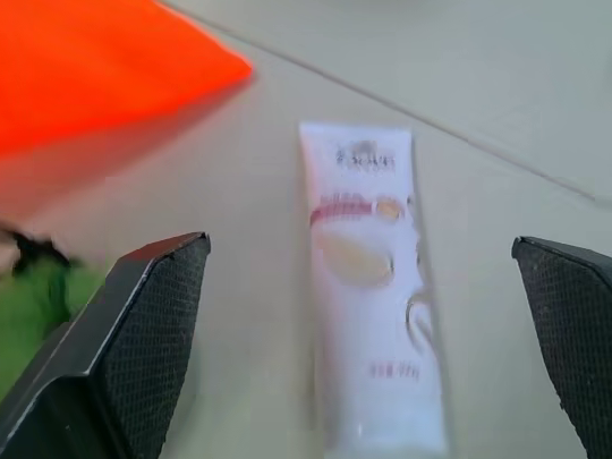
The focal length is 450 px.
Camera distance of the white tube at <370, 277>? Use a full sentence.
The range from the camera to the white tube at <370, 277> is 18.1 cm.
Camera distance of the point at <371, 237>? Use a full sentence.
The range from the camera to the point at <371, 237> is 19.3 cm.
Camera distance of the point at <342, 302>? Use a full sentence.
The range from the camera to the point at <342, 302> is 17.5 cm.
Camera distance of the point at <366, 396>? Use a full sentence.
The range from the camera to the point at <366, 396> is 15.7 cm.
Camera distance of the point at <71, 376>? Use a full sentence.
The range from the camera to the point at <71, 376> is 5.6 cm.
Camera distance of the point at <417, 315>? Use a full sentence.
The range from the camera to the point at <417, 315> is 17.2 cm.
